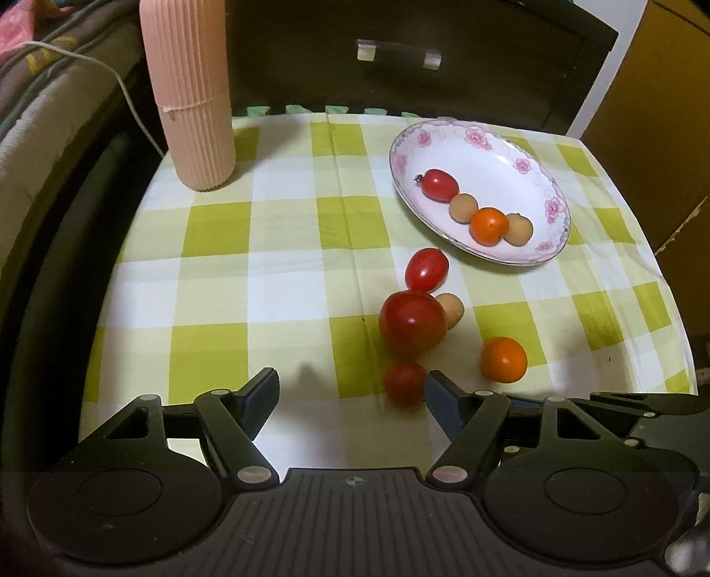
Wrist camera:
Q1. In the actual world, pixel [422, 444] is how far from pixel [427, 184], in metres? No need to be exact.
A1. 0.21 metres.

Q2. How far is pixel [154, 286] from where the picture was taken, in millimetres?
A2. 217 millimetres.

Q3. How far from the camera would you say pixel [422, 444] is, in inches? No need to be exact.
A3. 8 inches.

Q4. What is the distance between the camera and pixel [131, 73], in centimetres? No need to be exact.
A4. 22 centimetres.

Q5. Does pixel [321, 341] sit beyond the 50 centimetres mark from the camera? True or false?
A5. False.

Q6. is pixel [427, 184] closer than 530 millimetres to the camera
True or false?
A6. True.

